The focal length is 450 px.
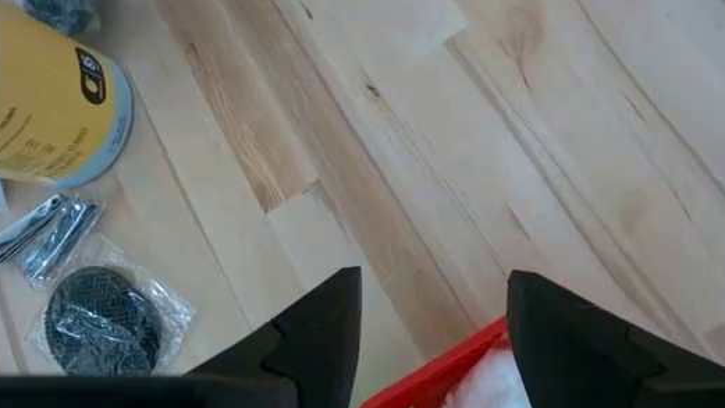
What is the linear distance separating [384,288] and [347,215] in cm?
5.1

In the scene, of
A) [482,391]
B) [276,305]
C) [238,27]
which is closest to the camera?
[482,391]

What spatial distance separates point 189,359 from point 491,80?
0.261 metres

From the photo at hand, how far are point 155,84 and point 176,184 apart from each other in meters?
0.080

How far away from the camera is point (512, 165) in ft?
0.844

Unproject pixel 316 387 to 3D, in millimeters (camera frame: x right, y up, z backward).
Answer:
(-7, -27, -68)

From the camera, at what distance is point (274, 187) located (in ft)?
0.985

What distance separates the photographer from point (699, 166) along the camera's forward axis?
0.228 m

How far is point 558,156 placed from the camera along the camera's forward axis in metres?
0.250

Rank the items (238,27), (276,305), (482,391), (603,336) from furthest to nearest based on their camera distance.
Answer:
(238,27)
(276,305)
(482,391)
(603,336)

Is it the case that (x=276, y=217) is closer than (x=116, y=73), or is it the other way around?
(x=276, y=217)

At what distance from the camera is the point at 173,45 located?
34.2cm

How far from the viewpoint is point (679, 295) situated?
0.222m

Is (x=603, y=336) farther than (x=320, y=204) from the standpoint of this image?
No

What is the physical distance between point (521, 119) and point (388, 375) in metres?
0.168

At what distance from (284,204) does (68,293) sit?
6.43 inches

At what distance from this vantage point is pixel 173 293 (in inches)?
12.26

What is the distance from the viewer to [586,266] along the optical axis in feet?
0.780

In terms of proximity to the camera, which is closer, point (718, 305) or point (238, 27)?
point (718, 305)

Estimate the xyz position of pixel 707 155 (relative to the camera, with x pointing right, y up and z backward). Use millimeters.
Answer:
(183, 26, -228)

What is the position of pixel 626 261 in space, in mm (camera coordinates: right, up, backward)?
(141, -30, -232)

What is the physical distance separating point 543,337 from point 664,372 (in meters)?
0.027

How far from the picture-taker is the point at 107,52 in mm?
360
